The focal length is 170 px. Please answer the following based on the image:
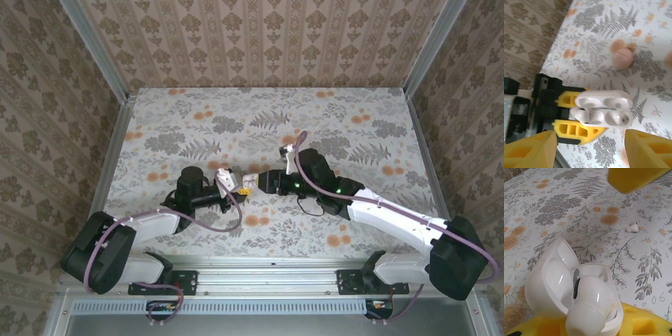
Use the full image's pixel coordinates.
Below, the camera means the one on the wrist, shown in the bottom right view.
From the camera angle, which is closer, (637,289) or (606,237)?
(637,289)

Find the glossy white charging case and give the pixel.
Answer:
[569, 289]

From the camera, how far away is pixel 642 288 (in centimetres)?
23.4

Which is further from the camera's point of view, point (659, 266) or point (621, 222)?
point (621, 222)

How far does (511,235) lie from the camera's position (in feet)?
1.198

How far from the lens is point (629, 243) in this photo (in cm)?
30.2

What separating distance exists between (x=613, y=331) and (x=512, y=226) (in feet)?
1.272

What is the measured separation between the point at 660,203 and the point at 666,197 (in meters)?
0.031

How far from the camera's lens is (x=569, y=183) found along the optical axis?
540mm

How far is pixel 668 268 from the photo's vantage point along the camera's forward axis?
0.252m

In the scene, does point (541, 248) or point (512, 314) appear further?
point (541, 248)

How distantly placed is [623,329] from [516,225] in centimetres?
38.6

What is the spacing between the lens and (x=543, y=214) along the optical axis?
41.3 centimetres

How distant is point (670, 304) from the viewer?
0.693ft

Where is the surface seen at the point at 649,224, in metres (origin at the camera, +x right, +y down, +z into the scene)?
(0.125, -0.056, 0.337)

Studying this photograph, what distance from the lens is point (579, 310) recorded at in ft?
0.171

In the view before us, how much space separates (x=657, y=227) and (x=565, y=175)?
16.40 inches

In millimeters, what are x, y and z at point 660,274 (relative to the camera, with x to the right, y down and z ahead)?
(109, 34, 246)
